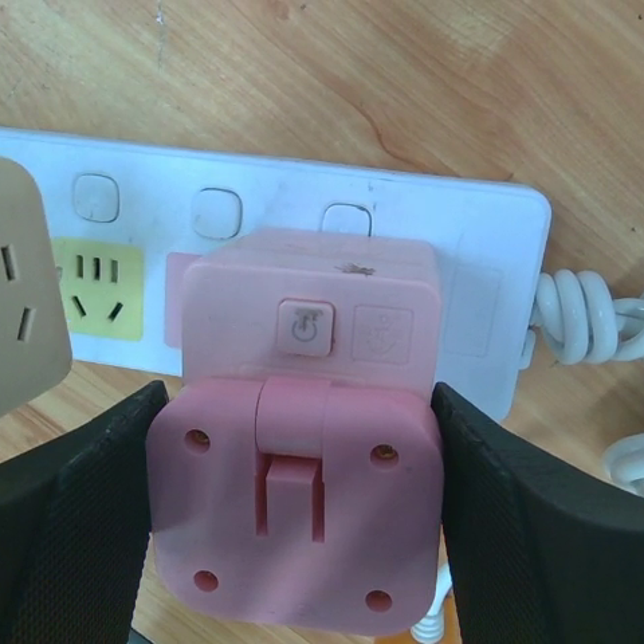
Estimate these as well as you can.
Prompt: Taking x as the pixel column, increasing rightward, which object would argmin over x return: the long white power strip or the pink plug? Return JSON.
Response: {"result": "the long white power strip"}

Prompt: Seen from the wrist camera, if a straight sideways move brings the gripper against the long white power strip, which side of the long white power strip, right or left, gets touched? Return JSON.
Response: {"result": "right"}

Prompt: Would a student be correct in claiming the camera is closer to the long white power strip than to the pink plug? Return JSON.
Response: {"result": "no"}

